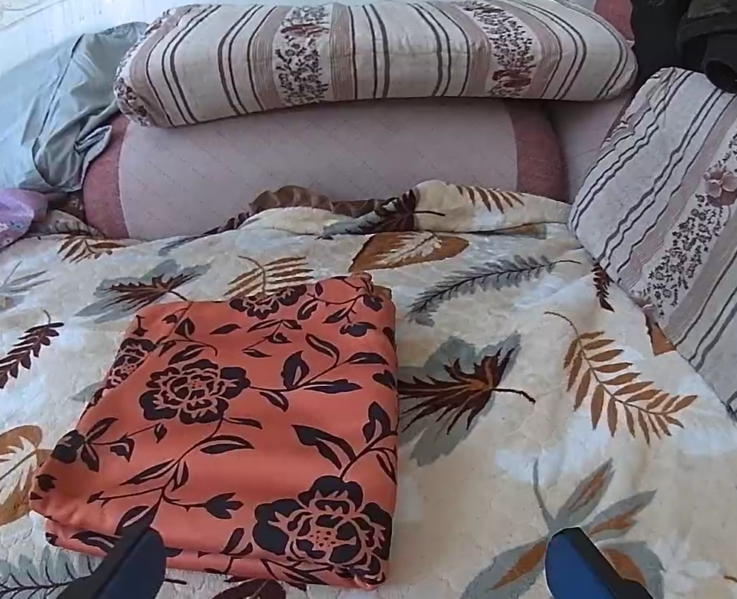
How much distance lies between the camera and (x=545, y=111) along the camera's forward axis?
0.720 metres

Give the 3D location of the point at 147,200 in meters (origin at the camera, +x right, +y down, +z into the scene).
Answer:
(-0.340, -0.168, 0.657)

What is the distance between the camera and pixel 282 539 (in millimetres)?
213

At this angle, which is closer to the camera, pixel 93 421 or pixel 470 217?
pixel 93 421

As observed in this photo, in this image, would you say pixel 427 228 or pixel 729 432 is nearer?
pixel 729 432

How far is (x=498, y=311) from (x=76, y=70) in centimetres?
85.0

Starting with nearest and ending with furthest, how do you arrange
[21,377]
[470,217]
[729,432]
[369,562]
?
[369,562], [729,432], [21,377], [470,217]

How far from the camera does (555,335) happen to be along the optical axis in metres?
0.408

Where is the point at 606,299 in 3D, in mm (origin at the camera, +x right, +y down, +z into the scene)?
(284, -11, 502)

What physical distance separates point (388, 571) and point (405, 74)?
569 mm

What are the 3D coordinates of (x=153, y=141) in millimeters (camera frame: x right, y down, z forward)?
(-329, -263, 642)

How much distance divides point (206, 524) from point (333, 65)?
541 mm

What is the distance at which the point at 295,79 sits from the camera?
0.558 metres

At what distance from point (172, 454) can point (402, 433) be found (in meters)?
0.172

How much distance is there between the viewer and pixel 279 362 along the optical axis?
0.341 meters

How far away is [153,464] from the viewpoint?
25.3 cm

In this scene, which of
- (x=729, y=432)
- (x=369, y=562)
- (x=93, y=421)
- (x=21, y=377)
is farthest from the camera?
(x=21, y=377)

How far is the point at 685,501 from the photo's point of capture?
0.265 m

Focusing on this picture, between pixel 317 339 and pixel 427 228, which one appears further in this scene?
pixel 427 228

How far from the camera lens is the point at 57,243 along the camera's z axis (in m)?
0.620

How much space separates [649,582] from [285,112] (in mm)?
697

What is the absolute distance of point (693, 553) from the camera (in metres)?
0.226

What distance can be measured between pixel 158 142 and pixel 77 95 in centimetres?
23.5
